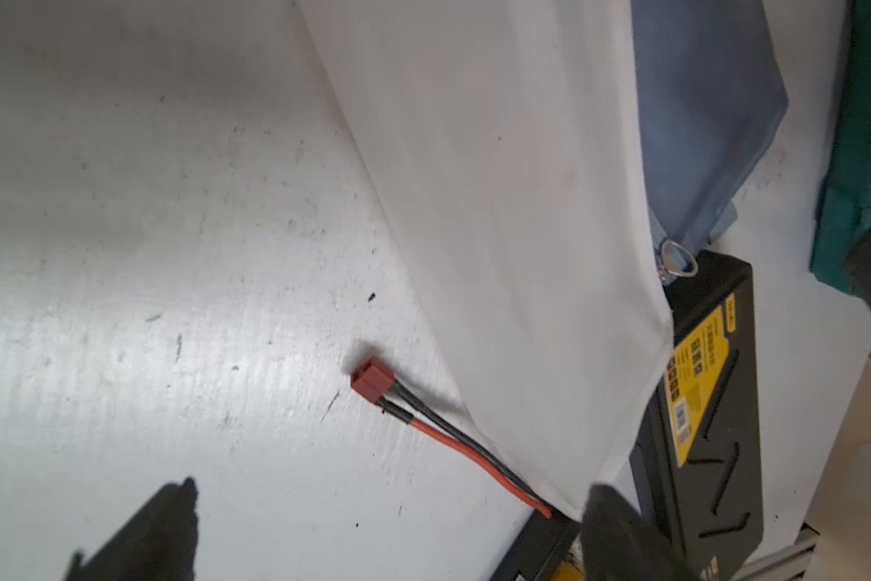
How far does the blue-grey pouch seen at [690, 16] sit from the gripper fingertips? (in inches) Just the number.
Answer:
9.4
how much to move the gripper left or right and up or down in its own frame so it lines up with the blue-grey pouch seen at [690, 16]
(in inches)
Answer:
right by 5.4, up by 2.6
